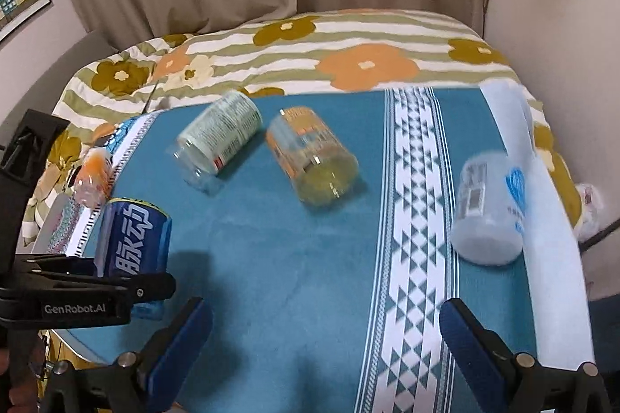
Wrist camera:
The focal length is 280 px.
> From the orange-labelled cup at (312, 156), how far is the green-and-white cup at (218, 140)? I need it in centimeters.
11.6 cm
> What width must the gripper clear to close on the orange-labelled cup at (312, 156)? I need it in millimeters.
52 mm
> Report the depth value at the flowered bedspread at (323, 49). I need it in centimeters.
76.8 cm
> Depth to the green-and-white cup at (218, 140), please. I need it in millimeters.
262 mm
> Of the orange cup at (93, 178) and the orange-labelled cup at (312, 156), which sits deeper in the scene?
the orange cup
